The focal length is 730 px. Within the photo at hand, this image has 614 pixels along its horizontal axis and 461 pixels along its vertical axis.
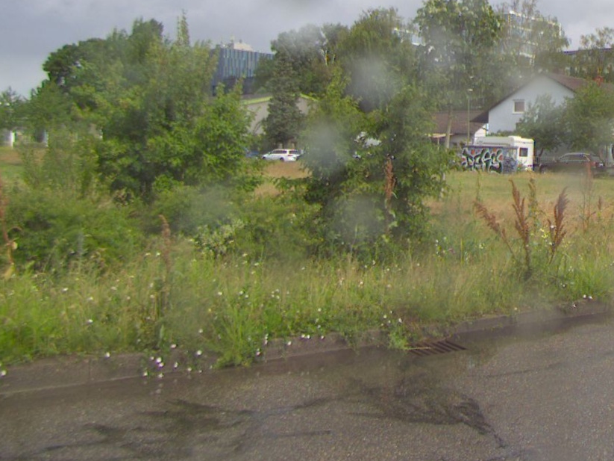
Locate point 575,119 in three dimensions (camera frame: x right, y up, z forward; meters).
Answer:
(19.01, 7.44, 49.58)

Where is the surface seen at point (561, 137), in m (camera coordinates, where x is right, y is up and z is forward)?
(19.83, 6.94, 54.96)

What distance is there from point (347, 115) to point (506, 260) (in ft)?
9.60

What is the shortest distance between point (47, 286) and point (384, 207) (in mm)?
3647

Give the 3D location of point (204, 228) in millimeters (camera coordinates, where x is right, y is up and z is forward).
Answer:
(-1081, 35, 8494)

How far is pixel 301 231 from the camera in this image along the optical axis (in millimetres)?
8807

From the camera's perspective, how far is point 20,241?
769 cm

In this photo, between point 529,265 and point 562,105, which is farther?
point 562,105

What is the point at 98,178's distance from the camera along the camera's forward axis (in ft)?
36.1

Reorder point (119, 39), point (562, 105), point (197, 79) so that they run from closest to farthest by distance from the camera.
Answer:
1. point (197, 79)
2. point (119, 39)
3. point (562, 105)

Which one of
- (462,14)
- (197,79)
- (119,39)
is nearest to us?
(197,79)

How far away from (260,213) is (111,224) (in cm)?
157

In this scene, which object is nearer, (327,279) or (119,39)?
(327,279)

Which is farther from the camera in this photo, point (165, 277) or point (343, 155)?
point (343, 155)

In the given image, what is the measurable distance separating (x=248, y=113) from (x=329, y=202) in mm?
3177

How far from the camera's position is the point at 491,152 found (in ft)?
133

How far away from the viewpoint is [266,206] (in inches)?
338

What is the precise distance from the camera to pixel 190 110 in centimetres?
1176

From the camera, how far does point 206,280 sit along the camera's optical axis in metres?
6.36

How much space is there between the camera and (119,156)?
10.3 meters

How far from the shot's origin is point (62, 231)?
7.44 metres

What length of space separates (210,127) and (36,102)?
67846 mm

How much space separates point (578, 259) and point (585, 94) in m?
45.8
